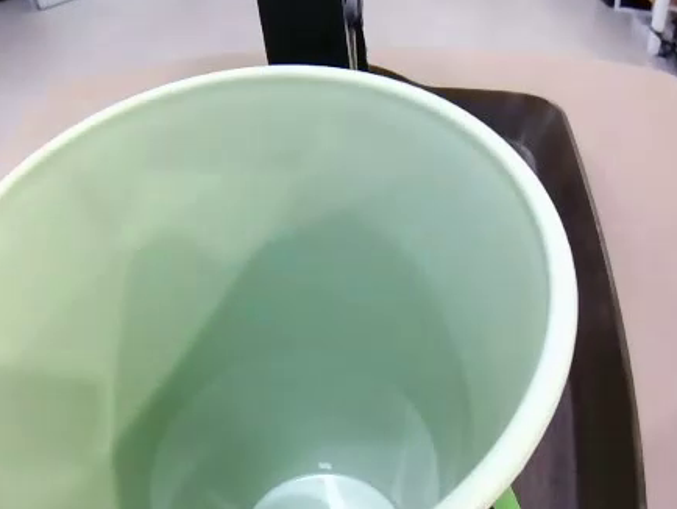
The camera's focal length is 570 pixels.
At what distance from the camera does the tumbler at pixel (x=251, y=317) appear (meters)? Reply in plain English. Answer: The camera sees the tumbler at pixel (x=251, y=317) at a depth of 0.142 m.
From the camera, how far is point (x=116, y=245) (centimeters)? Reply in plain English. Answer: The camera is separated from point (x=116, y=245) by 11.6 cm.
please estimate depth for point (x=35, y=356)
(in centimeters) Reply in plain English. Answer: In camera coordinates, point (x=35, y=356) has a depth of 9.9 cm.
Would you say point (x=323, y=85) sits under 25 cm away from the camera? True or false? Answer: true
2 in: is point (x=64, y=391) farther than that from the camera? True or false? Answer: true
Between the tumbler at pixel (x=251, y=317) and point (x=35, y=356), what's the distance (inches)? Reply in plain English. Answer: The 3D distance between the tumbler at pixel (x=251, y=317) and point (x=35, y=356) comes to 2.2 in.
